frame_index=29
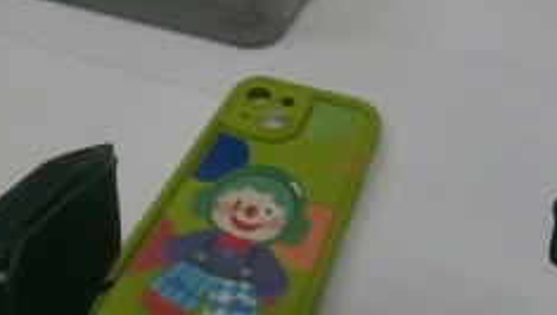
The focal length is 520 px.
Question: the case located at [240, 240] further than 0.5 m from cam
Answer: no

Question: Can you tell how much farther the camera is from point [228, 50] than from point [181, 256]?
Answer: 0.102 m

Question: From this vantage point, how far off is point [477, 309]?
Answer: 0.189 m

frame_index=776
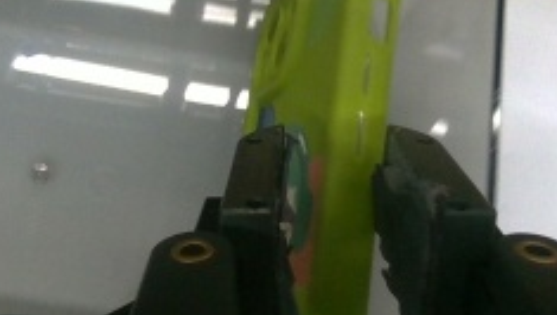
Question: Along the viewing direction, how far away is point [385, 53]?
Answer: 0.096 m

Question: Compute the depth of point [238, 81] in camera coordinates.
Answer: 0.191 m

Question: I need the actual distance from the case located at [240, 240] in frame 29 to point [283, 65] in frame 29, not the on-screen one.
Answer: 0.122 m

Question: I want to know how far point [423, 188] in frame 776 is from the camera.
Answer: 0.080 m

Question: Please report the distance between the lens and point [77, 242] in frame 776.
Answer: 0.177 m

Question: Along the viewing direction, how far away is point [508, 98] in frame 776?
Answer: 0.197 m

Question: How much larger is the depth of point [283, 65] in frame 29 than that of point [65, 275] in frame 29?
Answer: 0.212 m

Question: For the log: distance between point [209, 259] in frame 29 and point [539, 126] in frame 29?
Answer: 0.172 m

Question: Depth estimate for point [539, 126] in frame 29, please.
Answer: 0.250 m

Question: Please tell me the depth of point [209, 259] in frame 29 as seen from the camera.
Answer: 0.192 m

